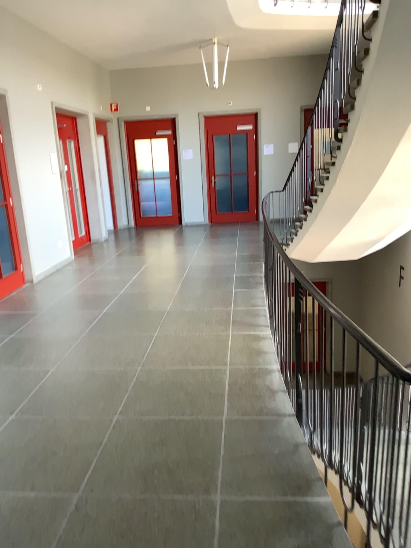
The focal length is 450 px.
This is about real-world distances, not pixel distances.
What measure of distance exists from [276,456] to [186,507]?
58cm

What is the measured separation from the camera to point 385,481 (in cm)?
217

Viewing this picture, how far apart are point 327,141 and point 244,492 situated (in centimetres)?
348

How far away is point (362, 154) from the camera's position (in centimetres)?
418

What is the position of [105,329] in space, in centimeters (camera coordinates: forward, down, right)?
(429, 58, -94)

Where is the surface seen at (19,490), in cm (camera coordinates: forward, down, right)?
(225, 110, -92)

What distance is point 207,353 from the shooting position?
374 cm

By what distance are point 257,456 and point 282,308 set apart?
1.16 meters

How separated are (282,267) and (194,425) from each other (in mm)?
1336

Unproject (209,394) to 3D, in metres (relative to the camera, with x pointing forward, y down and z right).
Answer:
(3.09, 0.86, 0.04)

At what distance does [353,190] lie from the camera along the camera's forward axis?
4.77 metres

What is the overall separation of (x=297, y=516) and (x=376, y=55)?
2.89 metres

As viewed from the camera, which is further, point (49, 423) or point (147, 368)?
point (147, 368)

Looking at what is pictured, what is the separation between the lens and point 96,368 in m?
3.52

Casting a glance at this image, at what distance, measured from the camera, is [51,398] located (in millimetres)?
3086

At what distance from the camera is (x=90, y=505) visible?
83.7 inches

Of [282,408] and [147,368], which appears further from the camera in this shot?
[147,368]

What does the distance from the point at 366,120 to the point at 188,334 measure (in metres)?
2.38

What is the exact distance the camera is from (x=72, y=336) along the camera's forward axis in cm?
416

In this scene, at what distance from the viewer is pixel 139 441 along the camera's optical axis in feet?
8.48
